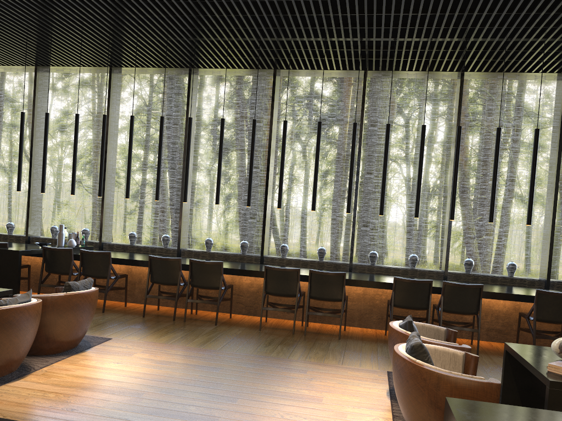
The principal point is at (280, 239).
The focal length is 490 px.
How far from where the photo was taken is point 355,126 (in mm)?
6741

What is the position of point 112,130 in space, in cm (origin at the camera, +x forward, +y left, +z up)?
(885, 306, 198)

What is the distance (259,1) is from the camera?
568 cm

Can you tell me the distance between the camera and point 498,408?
2.45 m

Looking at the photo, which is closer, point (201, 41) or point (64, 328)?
point (64, 328)

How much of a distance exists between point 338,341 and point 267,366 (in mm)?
1484

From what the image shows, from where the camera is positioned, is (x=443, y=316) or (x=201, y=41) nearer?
(x=443, y=316)

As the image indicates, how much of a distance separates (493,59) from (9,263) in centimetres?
743

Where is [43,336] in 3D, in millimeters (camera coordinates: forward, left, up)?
(4396, 2153, -879)

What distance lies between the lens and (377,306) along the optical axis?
22.0 feet

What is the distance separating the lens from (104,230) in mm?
8815

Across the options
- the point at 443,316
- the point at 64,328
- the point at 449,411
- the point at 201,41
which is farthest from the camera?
the point at 201,41

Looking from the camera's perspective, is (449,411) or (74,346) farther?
(74,346)

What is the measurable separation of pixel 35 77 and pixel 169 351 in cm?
670

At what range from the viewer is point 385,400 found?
393cm

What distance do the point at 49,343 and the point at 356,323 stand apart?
394 cm

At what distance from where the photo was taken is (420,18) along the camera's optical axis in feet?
20.8

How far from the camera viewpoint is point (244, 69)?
8248mm

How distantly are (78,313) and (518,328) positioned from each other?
16.8 ft

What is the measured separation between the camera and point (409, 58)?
717 cm

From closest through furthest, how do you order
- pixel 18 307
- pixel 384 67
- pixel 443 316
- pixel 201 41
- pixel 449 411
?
1. pixel 449 411
2. pixel 18 307
3. pixel 443 316
4. pixel 201 41
5. pixel 384 67

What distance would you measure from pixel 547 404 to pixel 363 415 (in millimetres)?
1227

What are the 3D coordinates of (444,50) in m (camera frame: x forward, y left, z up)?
(7.38, -2.48, 2.87)
